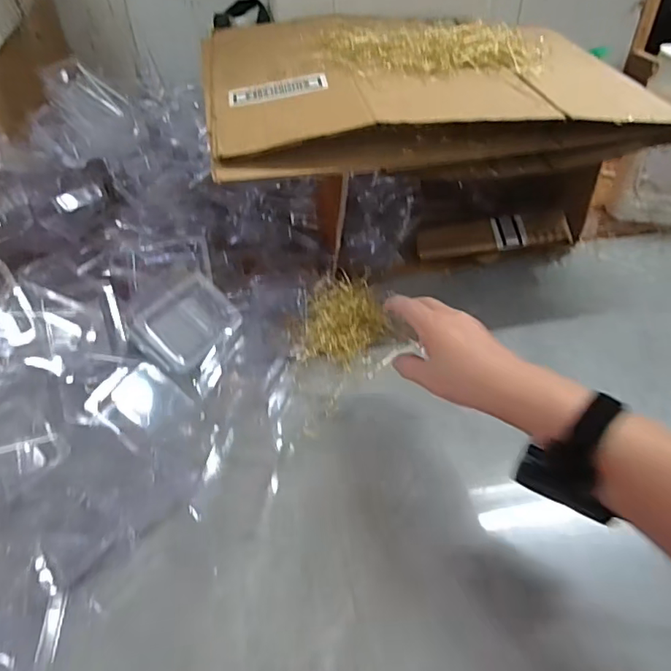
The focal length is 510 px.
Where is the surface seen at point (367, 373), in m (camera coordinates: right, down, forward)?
(0.034, 0.037, 0.565)

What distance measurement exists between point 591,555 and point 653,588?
0.043 meters

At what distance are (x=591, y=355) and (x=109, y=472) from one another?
0.507 metres

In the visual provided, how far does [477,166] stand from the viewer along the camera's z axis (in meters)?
0.559

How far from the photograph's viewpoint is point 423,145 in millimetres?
531

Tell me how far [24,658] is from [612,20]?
4.218 feet

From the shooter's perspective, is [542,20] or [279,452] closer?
[279,452]

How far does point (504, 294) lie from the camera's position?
2.190ft

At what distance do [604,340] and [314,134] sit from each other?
40.0 centimetres

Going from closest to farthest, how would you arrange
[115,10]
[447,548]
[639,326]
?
[447,548] → [639,326] → [115,10]

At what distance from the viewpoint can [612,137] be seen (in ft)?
1.821

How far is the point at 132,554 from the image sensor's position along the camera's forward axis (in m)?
0.434

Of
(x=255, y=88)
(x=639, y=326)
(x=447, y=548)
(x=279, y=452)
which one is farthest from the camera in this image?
(x=639, y=326)

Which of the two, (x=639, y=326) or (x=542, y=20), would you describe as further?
(x=542, y=20)

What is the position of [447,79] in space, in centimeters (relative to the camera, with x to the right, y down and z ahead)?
(13.0, -29.7, 55.9)

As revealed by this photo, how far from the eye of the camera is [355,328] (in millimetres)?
577

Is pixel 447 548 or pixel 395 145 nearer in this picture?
pixel 447 548

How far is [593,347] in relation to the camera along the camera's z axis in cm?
58.8

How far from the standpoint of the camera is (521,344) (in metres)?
0.598

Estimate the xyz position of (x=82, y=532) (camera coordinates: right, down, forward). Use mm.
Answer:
(-209, 158, 439)

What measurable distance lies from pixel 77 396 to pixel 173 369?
88 mm

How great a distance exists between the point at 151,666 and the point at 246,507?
0.124 metres

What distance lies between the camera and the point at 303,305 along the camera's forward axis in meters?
0.569
